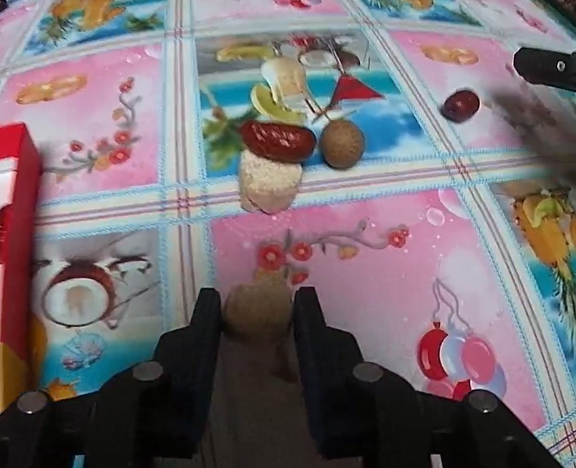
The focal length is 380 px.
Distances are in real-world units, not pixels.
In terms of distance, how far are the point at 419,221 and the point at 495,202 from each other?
51mm

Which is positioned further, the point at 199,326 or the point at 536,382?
the point at 536,382

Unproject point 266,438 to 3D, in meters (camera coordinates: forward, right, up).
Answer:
(0.119, -0.006, -0.071)

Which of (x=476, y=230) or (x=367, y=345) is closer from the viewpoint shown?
(x=367, y=345)

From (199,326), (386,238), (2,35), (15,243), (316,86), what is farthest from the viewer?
(2,35)

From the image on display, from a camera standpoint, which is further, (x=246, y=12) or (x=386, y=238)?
(x=246, y=12)

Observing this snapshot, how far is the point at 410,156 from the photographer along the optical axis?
0.193 meters

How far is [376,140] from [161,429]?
0.571ft

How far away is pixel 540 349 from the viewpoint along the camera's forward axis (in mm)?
140

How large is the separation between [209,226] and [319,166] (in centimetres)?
6.1

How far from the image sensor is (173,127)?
192 millimetres

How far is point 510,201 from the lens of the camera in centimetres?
18.4

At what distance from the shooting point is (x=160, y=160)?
0.179m

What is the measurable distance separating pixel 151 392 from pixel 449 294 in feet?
0.418

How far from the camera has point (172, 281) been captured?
0.147m

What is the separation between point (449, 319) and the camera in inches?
5.79

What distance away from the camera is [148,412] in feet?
0.226

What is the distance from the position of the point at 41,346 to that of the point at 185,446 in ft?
0.323

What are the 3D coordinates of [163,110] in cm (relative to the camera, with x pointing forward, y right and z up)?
(19.8, -6.9, 6.9)

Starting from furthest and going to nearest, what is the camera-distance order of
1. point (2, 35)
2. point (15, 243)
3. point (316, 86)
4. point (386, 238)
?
point (2, 35) → point (316, 86) → point (386, 238) → point (15, 243)

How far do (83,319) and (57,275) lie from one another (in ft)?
0.082

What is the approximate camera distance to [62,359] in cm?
12.5

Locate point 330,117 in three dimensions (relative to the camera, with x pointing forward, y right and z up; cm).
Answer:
(20.4, 2.4, 6.4)
